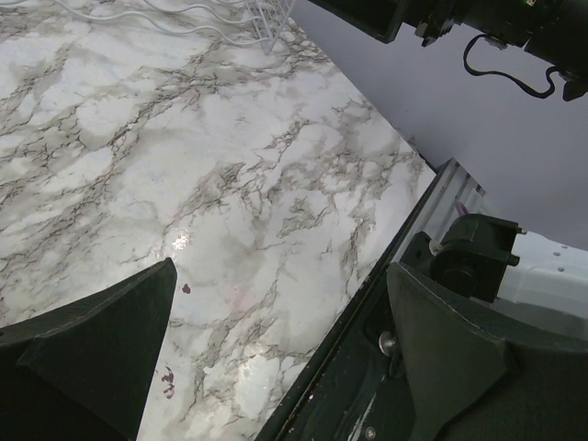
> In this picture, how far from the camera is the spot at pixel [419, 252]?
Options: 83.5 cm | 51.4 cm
51.4 cm
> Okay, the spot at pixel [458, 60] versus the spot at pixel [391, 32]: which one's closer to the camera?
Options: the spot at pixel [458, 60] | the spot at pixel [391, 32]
the spot at pixel [391, 32]
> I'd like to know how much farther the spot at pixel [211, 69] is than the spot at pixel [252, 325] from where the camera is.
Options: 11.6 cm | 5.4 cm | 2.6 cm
11.6 cm
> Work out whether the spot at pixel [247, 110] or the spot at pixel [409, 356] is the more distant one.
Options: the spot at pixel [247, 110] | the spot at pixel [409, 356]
the spot at pixel [247, 110]
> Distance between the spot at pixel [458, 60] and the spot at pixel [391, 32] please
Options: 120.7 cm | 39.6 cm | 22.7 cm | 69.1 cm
39.6 cm
